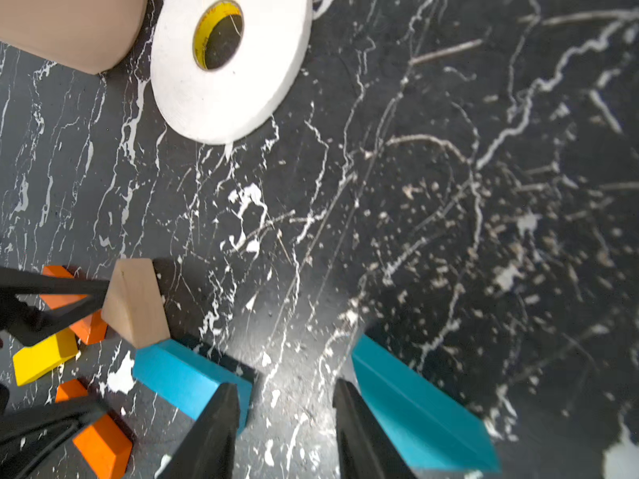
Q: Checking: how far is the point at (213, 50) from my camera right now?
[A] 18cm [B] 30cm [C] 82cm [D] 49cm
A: [A]
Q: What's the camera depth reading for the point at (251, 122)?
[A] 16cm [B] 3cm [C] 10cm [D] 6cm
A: [A]
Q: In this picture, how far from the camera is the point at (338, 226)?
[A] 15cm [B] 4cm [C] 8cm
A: [A]
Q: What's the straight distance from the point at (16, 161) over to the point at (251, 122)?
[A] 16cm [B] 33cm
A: [B]
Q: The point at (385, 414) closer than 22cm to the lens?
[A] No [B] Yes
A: [B]
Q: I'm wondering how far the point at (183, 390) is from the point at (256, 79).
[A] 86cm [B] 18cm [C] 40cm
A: [B]
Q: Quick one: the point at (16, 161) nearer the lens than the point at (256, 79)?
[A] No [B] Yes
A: [A]
